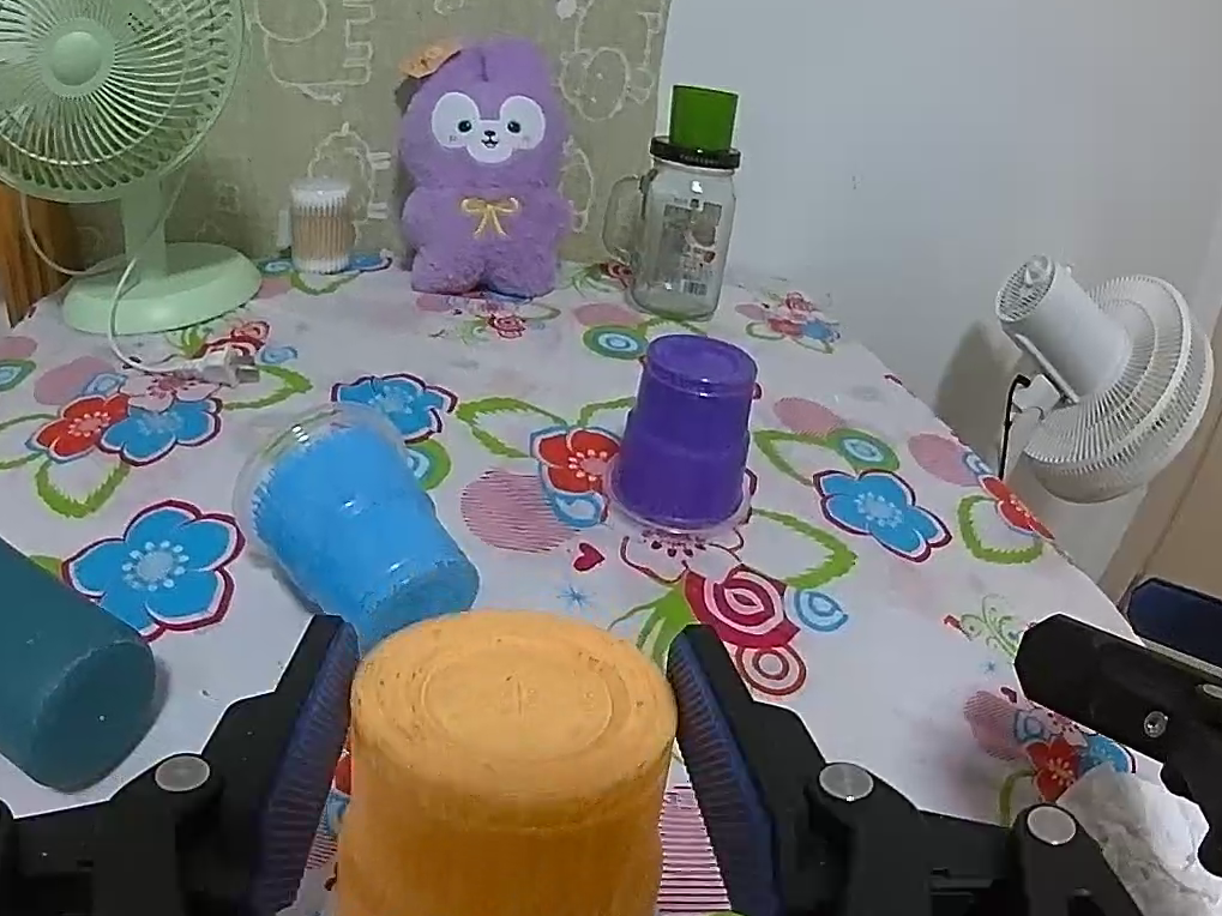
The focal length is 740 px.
the purple cup at (688, 431) width: 57 mm
the fuzzy purple plush rabbit span across: 127 mm
depth of the purple cup at (688, 431): 324 mm
the purple cup at (688, 431) long side: 92 mm
the blue cup at (335, 506) vs the fuzzy purple plush rabbit nearer: the blue cup
